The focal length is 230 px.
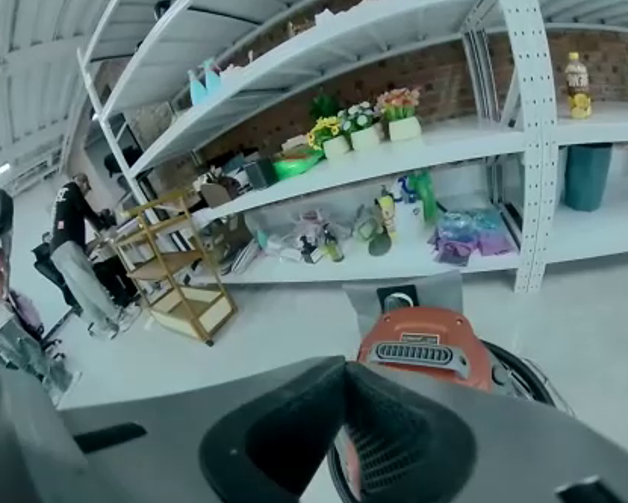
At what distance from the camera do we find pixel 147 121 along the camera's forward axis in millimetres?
1812

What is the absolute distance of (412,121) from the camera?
0.75 meters

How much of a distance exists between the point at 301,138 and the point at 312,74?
355 millimetres

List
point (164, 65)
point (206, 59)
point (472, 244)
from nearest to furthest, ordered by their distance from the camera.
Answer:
point (472, 244)
point (164, 65)
point (206, 59)

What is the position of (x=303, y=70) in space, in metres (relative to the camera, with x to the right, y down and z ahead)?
(-0.070, -0.819, 0.886)

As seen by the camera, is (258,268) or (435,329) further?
(258,268)

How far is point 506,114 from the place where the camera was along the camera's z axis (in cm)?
54.7

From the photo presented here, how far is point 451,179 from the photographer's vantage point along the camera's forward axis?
44.18 inches

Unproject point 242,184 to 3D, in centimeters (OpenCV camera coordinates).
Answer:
(-35.4, -32.9, 109.9)

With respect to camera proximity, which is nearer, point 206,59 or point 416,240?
point 416,240

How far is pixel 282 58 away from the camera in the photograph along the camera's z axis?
575 mm

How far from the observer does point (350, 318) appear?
1.02 meters

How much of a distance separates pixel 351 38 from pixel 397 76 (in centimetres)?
50.3

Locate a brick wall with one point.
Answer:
[627, 52]

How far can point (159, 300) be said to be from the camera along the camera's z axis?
1582mm

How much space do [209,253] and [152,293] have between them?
153.0cm

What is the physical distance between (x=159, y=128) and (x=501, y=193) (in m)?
2.70

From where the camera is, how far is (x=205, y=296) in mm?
1500
